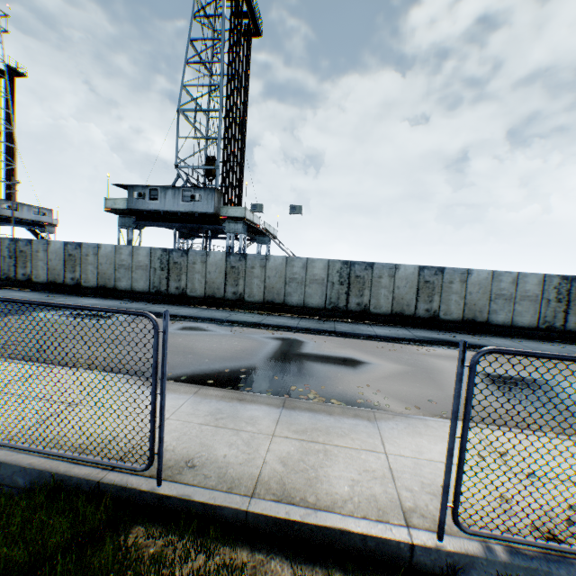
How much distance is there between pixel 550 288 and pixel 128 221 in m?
28.4

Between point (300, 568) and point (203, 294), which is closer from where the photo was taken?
point (300, 568)

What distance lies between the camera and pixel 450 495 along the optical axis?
3807 millimetres

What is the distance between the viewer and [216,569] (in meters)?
2.82

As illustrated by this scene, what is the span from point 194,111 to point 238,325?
20.6m

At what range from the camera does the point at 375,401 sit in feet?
22.5

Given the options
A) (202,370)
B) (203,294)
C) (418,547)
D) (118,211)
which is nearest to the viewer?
(418,547)

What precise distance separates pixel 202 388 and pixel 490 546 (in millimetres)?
5325

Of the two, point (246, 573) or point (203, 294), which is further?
point (203, 294)

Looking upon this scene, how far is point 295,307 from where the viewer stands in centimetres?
1684

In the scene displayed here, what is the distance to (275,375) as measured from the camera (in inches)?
316

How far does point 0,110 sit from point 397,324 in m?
51.0

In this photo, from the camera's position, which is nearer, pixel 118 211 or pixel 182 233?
pixel 118 211

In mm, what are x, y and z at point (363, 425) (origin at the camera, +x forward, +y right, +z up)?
(5391, 1407, -2569)

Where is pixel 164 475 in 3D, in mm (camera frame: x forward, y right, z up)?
(3789, -1628, -2469)

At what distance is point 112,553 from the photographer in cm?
267

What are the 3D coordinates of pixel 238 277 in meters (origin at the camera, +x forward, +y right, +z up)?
(17.23, -2.99, 0.62)

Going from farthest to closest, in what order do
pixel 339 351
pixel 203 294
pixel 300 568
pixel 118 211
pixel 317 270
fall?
pixel 118 211, pixel 203 294, pixel 317 270, pixel 339 351, pixel 300 568

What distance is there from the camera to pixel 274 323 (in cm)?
1420

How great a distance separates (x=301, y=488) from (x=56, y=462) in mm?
3312

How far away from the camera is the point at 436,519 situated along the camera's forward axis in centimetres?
341

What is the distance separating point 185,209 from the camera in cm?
2117

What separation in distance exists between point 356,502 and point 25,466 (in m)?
4.31
